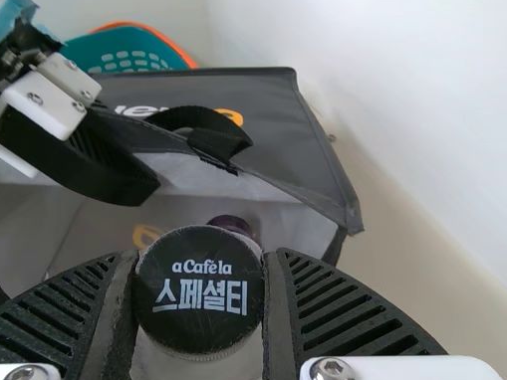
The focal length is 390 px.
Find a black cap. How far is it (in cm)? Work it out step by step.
Location: (198, 284)
Endpoints: (198, 226), (198, 354)
Size in pixels = 354 - 226 = 128 px
Real size ≈ 3.6 cm
Depth = focal length × real size / size in pixels = 390 × 3.6 / 128 = 11.0 cm
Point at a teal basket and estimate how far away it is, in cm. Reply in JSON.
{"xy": [126, 49], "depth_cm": 76.5}
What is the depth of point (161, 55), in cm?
74.6
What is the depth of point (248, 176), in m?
0.251
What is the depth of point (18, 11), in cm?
18.6
